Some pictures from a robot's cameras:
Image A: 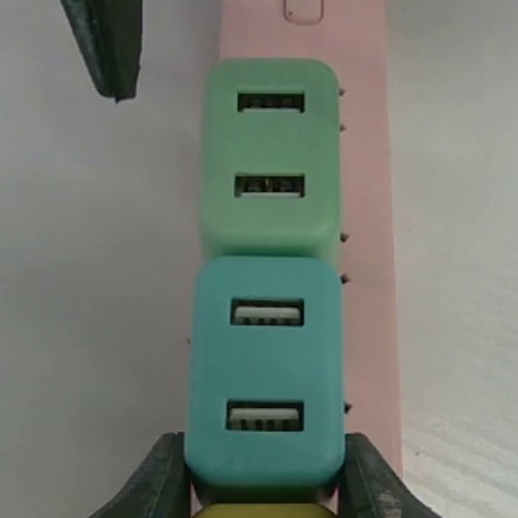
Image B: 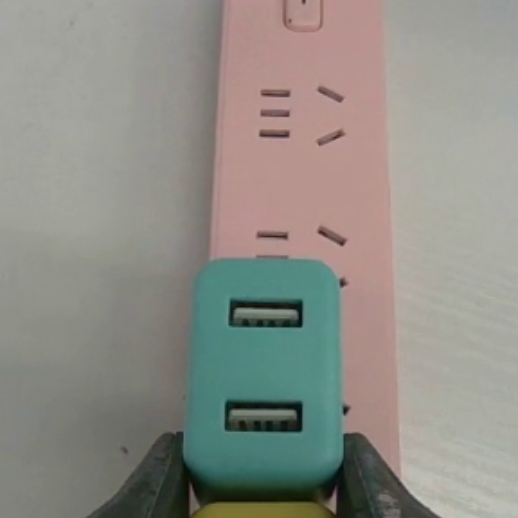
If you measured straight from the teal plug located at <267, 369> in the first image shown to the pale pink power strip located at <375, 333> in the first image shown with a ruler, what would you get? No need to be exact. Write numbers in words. Sixty-two millimetres
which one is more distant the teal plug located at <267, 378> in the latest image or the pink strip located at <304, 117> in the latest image The pink strip
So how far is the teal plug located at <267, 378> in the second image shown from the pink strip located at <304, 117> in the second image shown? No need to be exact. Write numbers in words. Ninety-seven millimetres
